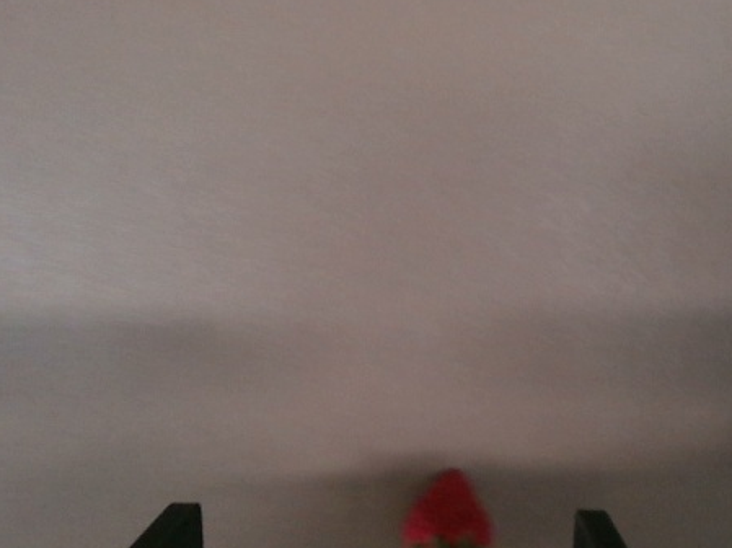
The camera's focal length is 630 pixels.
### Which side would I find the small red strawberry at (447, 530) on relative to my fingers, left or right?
Should be right.

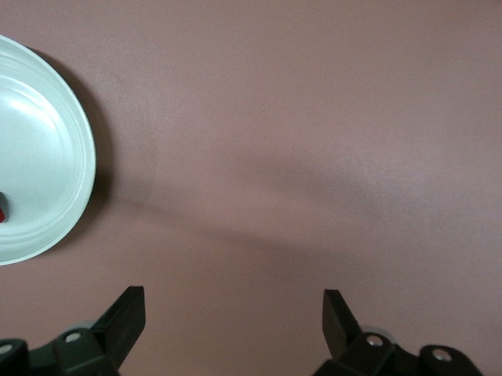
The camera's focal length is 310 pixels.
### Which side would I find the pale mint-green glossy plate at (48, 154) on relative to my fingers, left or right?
Should be left.

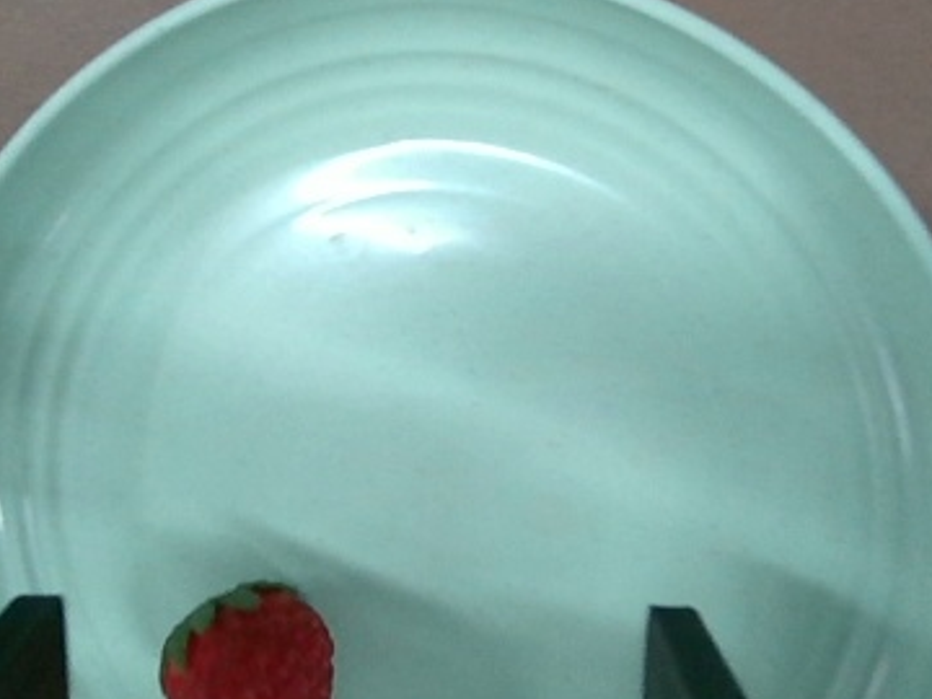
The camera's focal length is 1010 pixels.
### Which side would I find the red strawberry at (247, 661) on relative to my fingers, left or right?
Should be left.

